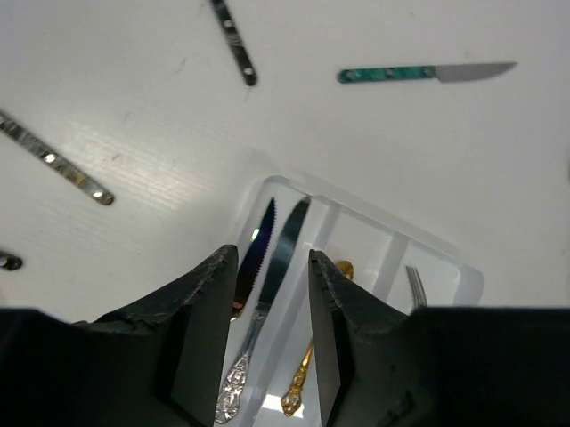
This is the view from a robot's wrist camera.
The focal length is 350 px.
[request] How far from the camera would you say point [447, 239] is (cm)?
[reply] 39.5
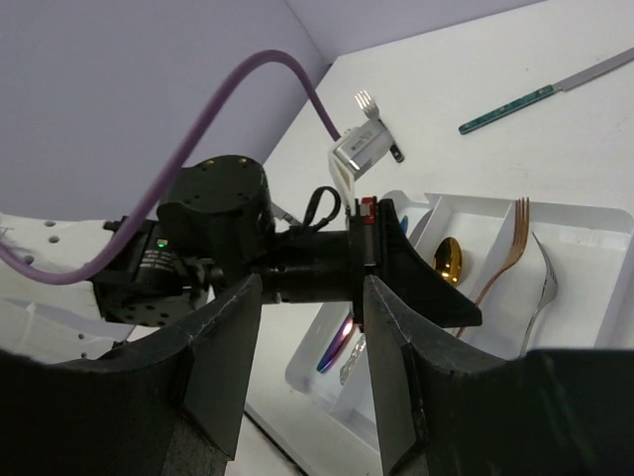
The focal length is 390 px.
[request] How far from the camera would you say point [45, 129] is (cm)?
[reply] 63.4
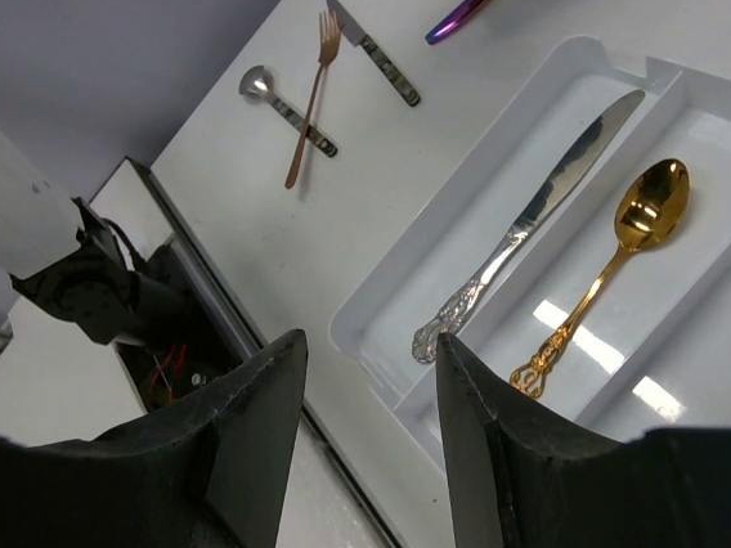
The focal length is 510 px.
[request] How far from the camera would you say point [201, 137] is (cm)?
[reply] 60.8
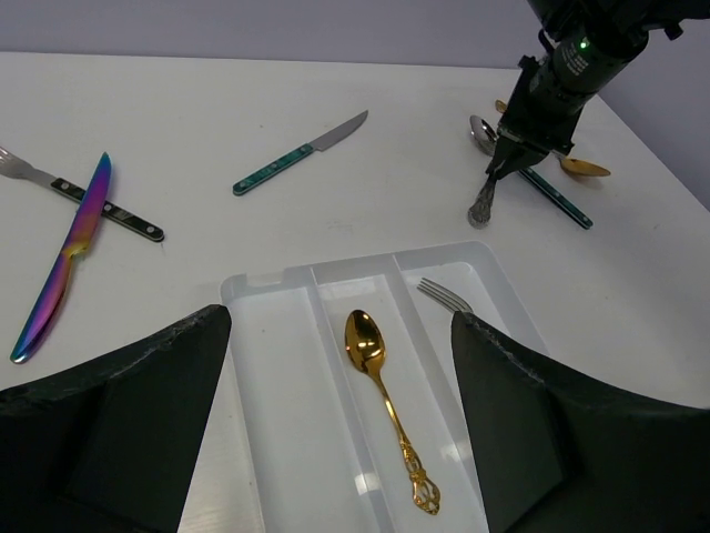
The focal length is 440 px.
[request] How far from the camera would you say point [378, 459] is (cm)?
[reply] 32.9
